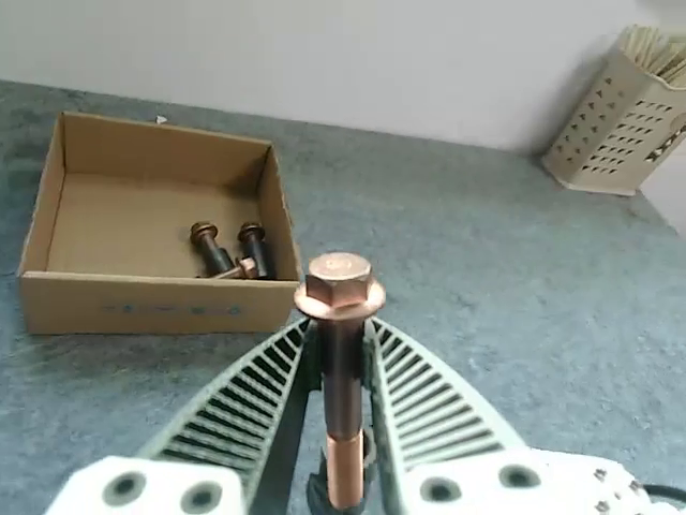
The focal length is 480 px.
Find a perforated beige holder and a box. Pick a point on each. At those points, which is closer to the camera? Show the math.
Perforated beige holder: pixel (627, 113), depth ≈ 55.9 cm
Box: pixel (119, 215), depth ≈ 35.5 cm
Comparison: 35.5 < 55.9
Closer to the camera: box
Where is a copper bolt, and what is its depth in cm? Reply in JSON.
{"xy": [341, 376], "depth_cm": 12.2}
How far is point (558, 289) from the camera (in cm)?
49.5
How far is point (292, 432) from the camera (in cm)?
10.3
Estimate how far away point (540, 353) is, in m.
0.419
